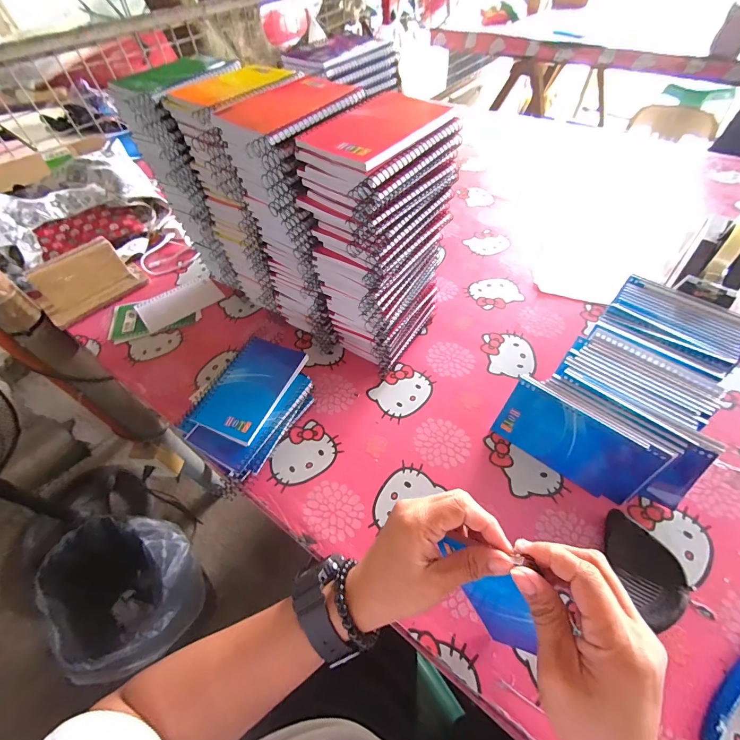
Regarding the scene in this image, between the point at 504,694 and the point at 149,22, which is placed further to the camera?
the point at 149,22

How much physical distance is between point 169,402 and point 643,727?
1.749 feet

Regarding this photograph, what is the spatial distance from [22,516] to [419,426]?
1496mm

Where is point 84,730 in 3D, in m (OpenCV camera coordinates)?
(-0.182, 0.229, 0.220)

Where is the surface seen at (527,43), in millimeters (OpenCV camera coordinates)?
(699, -1450, 1536)

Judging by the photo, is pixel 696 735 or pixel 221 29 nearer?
pixel 696 735

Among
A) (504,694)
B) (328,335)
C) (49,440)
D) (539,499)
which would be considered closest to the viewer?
(504,694)

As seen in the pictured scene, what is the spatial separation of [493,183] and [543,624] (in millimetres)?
849

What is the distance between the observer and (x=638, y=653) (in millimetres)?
171

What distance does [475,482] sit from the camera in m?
0.395

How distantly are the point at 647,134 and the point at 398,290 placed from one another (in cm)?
232.8

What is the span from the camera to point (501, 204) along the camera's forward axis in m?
0.737

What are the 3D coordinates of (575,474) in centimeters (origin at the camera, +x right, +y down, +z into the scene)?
(22.7, 11.5, 38.3)

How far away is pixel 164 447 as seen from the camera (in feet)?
2.890

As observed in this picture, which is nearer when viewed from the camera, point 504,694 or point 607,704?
point 607,704

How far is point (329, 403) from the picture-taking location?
18.36 inches

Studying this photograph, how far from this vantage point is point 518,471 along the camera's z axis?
0.399 metres

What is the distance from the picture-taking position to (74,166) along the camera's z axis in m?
0.681

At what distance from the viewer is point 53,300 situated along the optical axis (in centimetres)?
57.3

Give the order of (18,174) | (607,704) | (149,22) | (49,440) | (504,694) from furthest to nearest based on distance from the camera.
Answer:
(49,440), (149,22), (18,174), (504,694), (607,704)

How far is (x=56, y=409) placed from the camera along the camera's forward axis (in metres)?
1.226

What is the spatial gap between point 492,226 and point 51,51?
3.770 ft

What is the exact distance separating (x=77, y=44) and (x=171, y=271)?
0.784m
